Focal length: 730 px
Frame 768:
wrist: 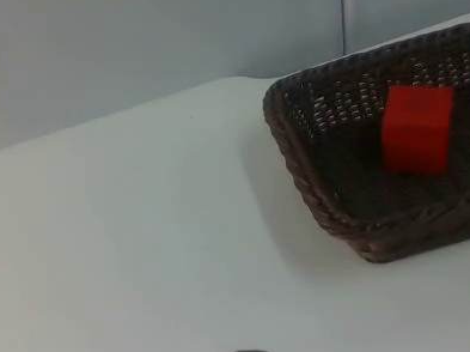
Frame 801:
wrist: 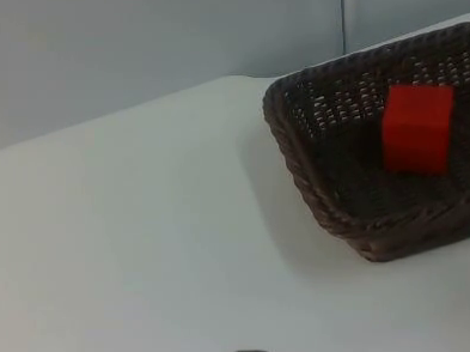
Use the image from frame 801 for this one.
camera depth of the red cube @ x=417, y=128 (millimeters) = 555
